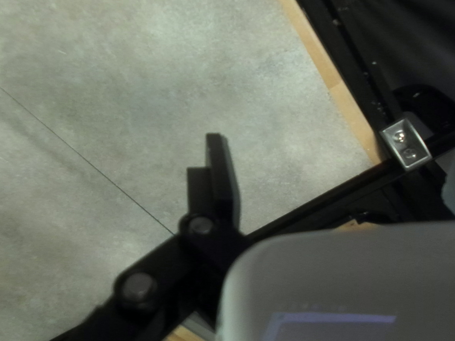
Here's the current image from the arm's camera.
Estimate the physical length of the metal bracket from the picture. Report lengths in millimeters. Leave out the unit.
34
